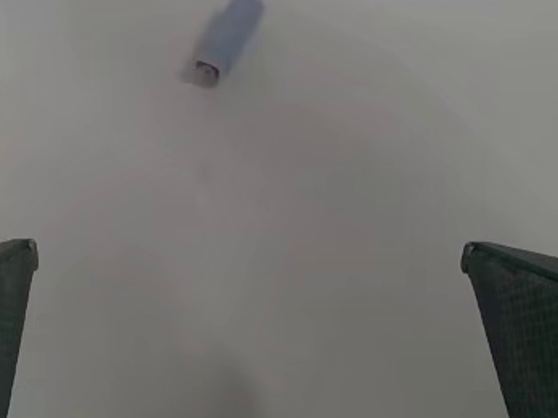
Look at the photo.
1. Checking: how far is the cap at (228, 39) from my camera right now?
195 mm
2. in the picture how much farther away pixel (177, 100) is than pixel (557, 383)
106 mm
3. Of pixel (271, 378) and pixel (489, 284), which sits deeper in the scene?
pixel (271, 378)
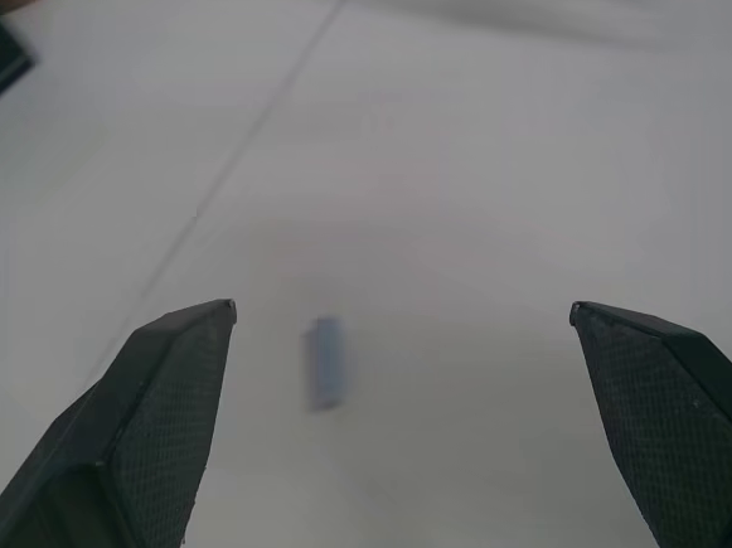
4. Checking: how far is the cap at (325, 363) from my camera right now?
181 mm
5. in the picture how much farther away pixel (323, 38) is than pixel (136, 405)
212 mm
